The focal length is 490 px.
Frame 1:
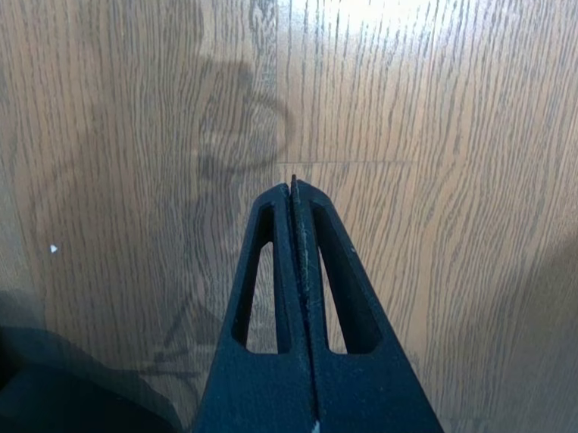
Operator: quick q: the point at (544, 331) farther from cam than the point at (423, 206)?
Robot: yes
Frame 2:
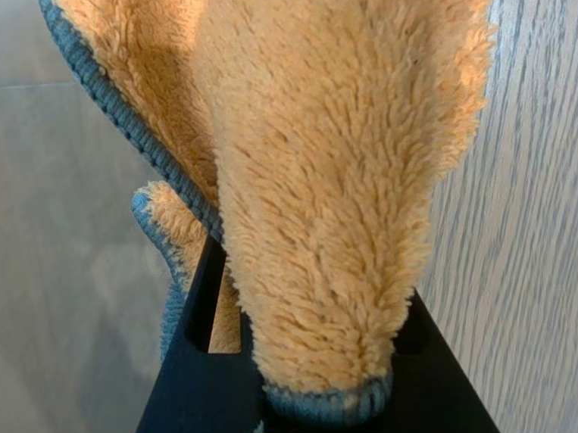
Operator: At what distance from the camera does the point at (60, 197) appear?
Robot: approximately 29.2 cm
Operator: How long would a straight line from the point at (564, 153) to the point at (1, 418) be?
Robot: approximately 43.9 cm
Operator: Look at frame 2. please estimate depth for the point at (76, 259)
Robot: approximately 30.9 cm
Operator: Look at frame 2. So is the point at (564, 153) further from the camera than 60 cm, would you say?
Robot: no
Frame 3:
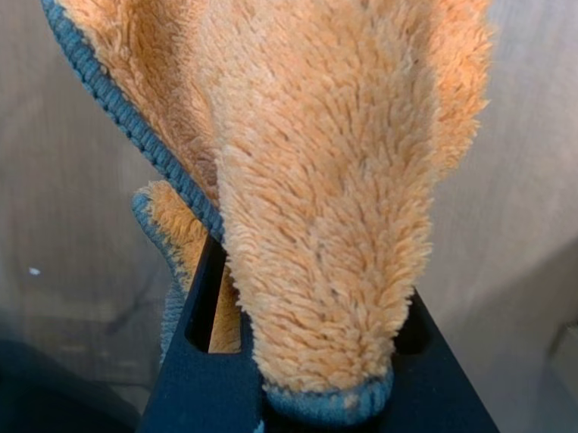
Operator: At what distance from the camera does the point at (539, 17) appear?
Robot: approximately 42.6 cm
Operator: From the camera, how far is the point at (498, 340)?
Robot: approximately 58.6 cm
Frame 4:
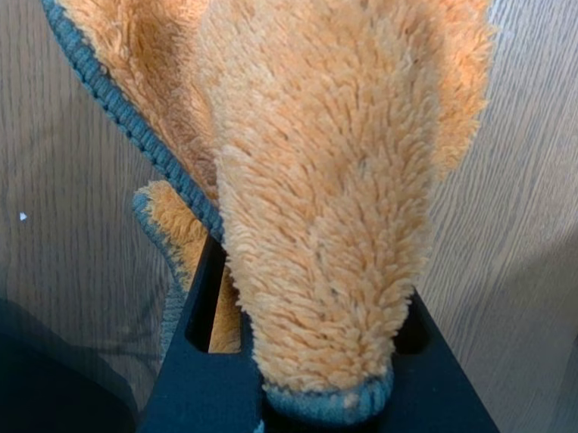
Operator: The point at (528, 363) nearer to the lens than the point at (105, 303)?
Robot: no
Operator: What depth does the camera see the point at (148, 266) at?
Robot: approximately 47.5 cm
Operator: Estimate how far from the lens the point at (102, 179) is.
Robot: approximately 43.6 cm
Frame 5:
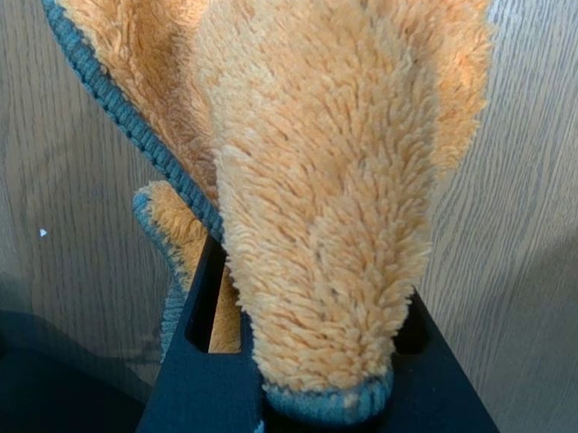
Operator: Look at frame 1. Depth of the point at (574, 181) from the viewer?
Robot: approximately 46.7 cm
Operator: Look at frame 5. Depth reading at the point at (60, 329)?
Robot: approximately 50.6 cm
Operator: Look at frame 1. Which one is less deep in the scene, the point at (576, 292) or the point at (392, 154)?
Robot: the point at (392, 154)
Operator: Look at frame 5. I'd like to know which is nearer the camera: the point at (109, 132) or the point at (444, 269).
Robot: the point at (109, 132)
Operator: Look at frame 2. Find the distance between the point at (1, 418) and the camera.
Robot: approximately 36.0 cm
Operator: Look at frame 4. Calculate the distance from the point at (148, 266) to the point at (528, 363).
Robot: approximately 44.0 cm
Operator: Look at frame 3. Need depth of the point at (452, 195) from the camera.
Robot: approximately 49.1 cm
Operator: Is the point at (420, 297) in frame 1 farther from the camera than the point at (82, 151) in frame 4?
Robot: yes
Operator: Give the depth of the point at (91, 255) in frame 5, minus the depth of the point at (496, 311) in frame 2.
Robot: 13.4 cm
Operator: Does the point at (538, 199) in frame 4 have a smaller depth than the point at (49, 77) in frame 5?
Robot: no
